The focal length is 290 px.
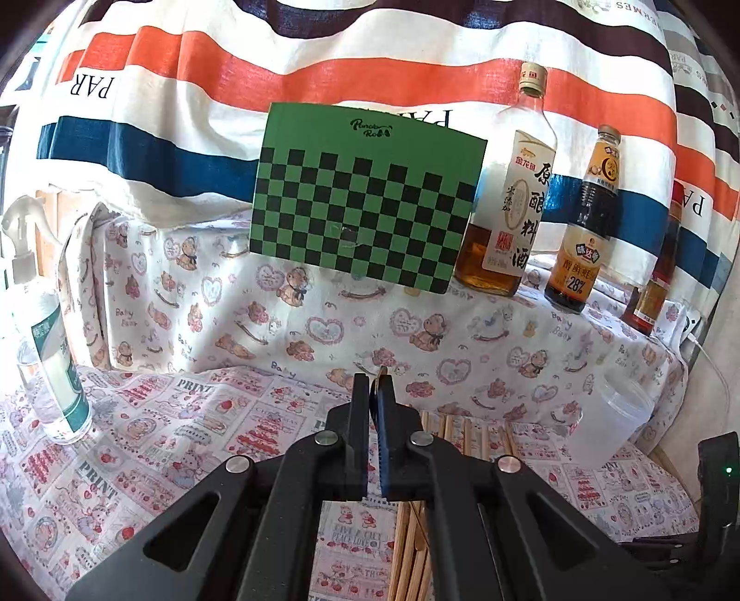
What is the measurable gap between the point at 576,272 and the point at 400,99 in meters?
0.290

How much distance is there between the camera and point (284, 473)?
0.062 m

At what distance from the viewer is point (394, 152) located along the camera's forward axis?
184 mm

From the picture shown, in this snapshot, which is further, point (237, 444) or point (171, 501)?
point (237, 444)

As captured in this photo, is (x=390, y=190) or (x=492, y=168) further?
(x=492, y=168)

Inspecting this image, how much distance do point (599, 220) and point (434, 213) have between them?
0.219 meters

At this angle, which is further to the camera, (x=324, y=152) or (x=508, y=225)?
(x=508, y=225)

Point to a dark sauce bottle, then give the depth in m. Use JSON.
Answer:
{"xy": [583, 222], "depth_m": 0.248}

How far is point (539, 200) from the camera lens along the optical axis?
22.5 cm

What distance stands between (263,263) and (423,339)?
16.5 centimetres

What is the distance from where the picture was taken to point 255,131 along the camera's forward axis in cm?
25.1

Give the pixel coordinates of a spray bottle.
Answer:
(42,333)

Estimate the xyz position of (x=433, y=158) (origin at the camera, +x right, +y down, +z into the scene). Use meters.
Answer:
(0.048, -0.110, 0.183)

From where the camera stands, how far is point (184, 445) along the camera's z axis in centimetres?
18.2

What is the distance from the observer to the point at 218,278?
0.261 meters

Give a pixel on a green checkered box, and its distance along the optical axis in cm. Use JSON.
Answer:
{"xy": [366, 199], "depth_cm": 20.2}

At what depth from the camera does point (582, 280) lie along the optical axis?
10.32 inches

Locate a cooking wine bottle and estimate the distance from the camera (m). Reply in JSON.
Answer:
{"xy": [509, 185], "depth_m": 0.215}

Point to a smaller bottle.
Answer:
[657, 277]

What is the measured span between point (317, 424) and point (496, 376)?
19.2 centimetres

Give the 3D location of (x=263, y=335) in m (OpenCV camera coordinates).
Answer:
(-0.108, 0.028, 0.277)

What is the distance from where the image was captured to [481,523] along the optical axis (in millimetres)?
45
